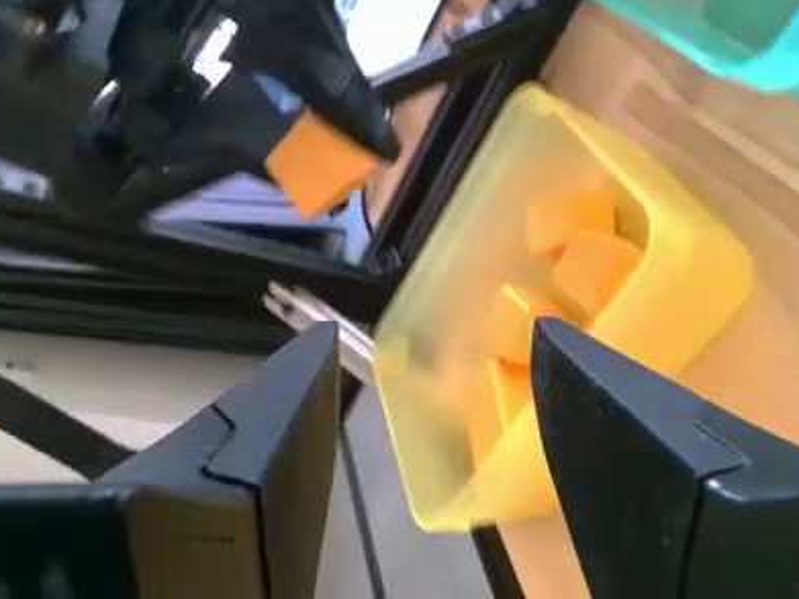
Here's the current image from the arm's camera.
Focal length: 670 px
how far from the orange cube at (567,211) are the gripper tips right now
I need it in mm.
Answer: Around 233 millimeters.
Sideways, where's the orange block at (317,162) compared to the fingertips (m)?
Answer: 0.033 meters to the left.
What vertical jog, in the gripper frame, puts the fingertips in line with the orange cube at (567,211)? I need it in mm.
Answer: 49 millimeters down.
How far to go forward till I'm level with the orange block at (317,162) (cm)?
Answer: Around 14.3 centimeters.
